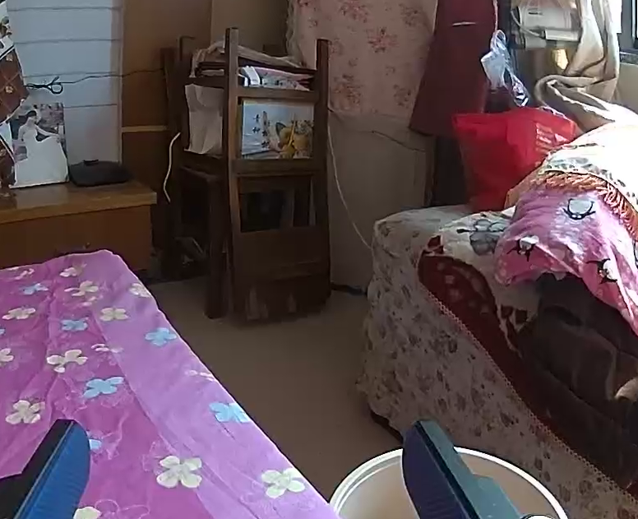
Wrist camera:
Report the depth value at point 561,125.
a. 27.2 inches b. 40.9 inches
b
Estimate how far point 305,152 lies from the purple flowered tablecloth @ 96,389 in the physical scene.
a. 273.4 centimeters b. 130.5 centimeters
b
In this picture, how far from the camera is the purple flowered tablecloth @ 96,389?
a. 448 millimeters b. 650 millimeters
a
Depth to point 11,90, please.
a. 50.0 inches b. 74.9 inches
a
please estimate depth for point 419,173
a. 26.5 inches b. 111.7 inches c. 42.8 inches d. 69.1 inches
d
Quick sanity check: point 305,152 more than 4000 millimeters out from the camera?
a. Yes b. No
b
